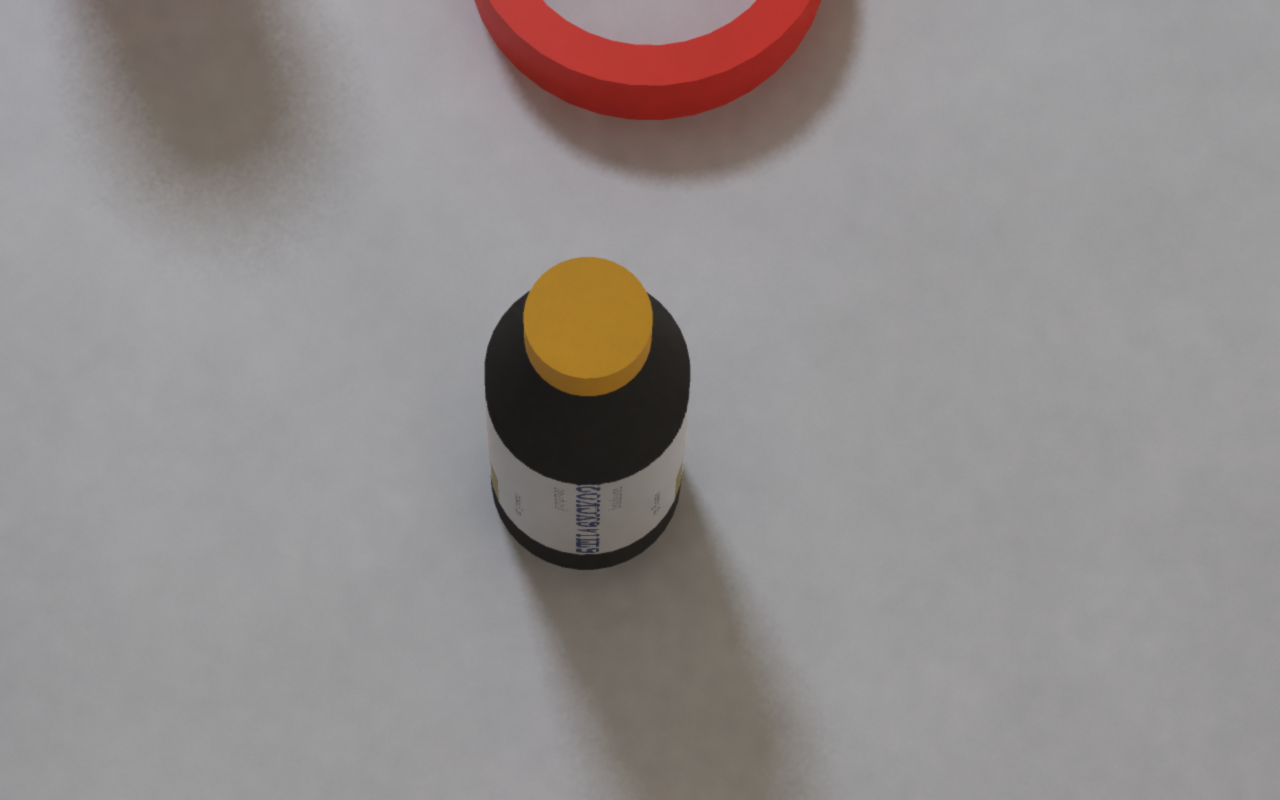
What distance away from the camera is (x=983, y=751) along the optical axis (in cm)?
101.0

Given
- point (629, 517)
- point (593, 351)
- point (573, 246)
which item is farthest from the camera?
point (573, 246)

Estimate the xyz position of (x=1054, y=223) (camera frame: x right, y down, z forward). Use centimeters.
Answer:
(11.2, -4.8, 105.7)

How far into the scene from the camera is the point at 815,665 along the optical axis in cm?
101.7

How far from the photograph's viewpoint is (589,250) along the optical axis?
1.052m

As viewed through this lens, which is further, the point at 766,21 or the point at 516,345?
the point at 766,21

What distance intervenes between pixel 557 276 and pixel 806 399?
14.3cm

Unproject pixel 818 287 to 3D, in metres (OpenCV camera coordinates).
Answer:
(0.048, -0.030, 1.050)

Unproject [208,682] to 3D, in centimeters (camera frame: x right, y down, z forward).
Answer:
(-11.1, 7.3, 101.3)

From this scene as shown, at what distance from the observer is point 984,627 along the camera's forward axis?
102.1 centimetres

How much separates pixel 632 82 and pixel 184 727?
0.207 meters

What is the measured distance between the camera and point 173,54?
3.503ft

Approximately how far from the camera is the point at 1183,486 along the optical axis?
1.034m

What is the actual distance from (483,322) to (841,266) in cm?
9.7

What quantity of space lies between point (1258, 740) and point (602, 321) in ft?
0.732

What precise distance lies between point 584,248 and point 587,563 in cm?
9.0

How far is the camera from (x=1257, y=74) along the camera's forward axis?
1071 mm

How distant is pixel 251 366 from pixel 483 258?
0.068 m

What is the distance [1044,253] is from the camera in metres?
1.054

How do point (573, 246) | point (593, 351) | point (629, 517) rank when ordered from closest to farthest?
point (593, 351) → point (629, 517) → point (573, 246)

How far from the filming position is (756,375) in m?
1.042

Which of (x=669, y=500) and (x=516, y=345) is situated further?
(x=669, y=500)

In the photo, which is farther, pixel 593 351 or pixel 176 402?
pixel 176 402
